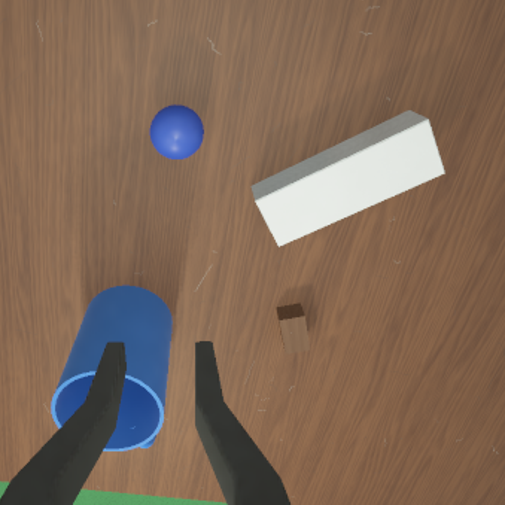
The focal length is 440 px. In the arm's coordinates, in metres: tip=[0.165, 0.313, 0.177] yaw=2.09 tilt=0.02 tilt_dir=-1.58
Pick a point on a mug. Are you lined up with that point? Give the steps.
Mug: at (145, 356)
Spot straight below the gripper: (184, 156)
Offset right in the image ≈ -0.030 m
Offset up in the image ≈ -0.144 m
Image right, in the arm's axes = (cos(yaw), sin(yaw)) = (cos(2.09), sin(2.09)) = (-0.496, 0.868)
Image up, in the arm's axes = (-sin(yaw), cos(yaw)) = (-0.868, -0.496)
Move = offset right × image right + offset up × image up = -0.030 × (-0.496, 0.868) + (-0.144) × (-0.868, -0.496) = (0.140, 0.045) m
Target = tip + move = (0.165, 0.313) + (0.140, 0.045) = (0.305, 0.358) m
Distance to move = √(0.140² + 0.045²) = 0.147 m
Lined up (within 0.02 m)? 0.147 ≥ 0.02, so no
